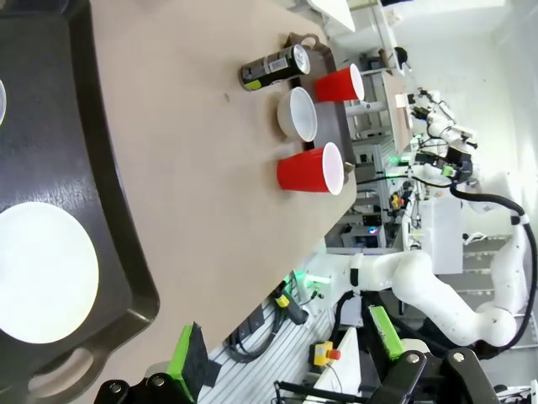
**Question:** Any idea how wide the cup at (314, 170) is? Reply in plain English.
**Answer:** Around 76mm across.

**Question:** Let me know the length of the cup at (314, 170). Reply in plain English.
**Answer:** My estimate is 131mm.

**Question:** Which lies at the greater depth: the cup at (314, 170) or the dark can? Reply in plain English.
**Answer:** The cup is the farther one.

